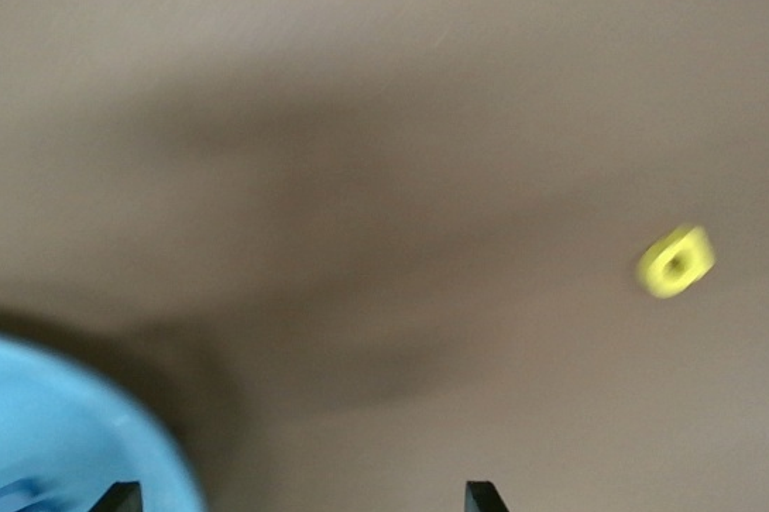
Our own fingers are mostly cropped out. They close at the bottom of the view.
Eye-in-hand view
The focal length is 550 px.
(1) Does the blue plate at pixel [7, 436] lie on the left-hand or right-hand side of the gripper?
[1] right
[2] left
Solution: 2
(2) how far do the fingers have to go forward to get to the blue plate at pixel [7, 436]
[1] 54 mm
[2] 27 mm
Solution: 1
